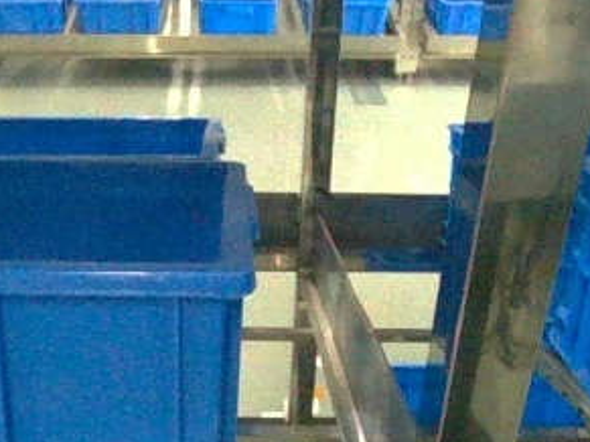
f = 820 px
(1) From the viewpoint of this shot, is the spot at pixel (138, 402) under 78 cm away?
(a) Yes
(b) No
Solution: a
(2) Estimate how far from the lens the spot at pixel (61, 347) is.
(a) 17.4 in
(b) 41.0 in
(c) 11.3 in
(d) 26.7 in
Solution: a
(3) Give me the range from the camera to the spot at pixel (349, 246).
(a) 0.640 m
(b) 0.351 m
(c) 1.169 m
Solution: c
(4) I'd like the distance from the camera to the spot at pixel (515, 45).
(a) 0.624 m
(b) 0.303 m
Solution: b
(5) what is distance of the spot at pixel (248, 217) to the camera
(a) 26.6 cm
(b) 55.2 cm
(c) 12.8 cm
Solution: b
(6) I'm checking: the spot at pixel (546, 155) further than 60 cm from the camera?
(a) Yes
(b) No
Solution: b
